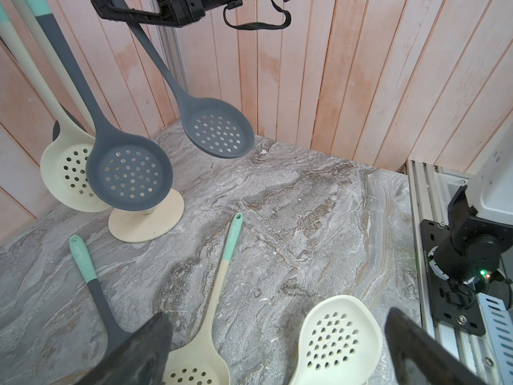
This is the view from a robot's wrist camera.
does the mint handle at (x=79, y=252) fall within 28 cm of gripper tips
nope
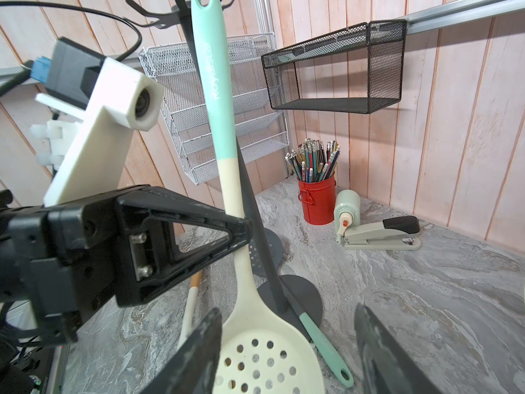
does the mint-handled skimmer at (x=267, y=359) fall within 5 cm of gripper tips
nope
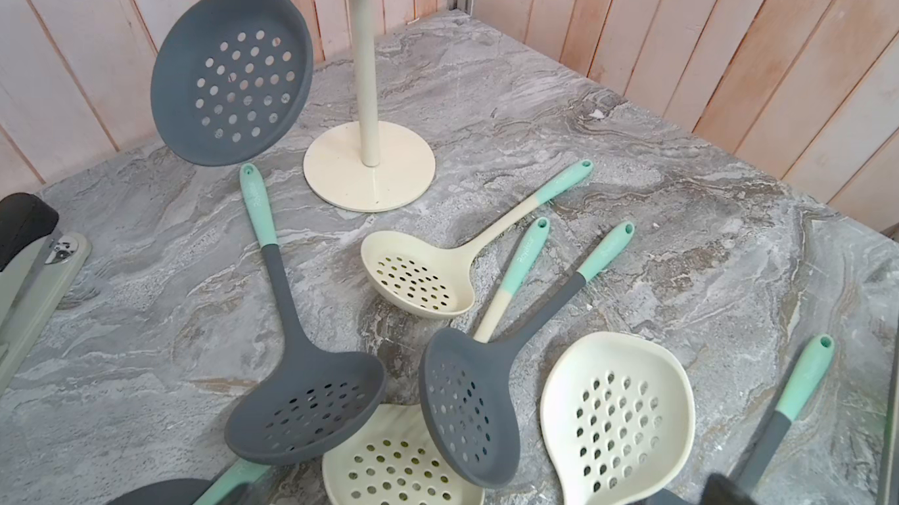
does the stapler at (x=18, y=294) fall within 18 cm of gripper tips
nope
